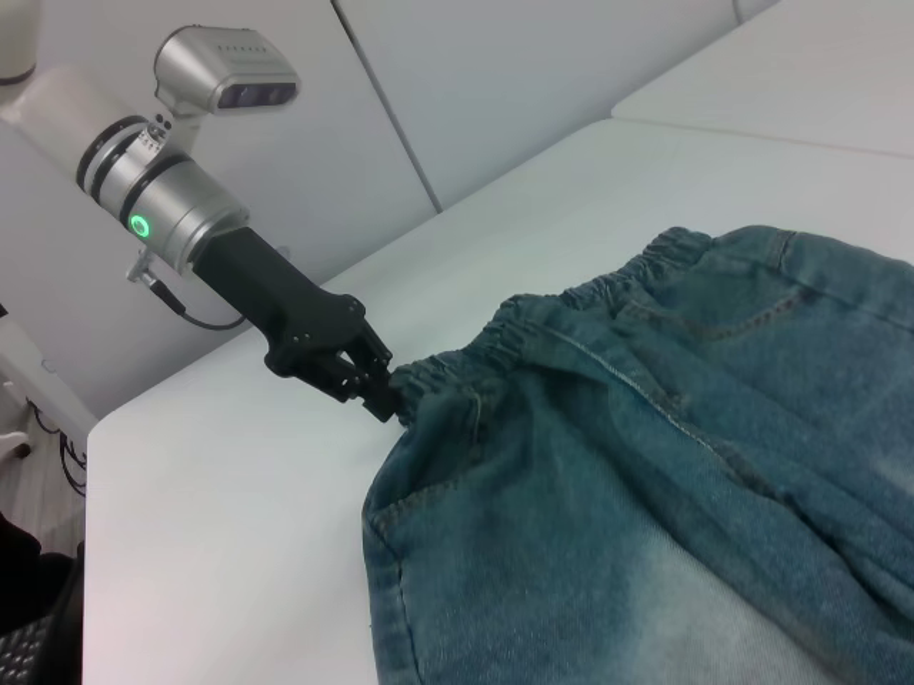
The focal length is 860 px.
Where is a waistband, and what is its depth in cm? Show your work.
Location: (496, 350)
Edge pixels: (400, 392), (702, 234)
Span in pixels = sqrt((702 - 400)^2 + (392 - 234)^2) = 341 px
True span: about 22.6 cm
Distance from the camera = focal length * true span / span in pixels = 860 * 22.6 / 341 = 57.0 cm
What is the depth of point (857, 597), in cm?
31.0
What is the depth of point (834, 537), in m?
0.335
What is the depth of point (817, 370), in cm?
42.1
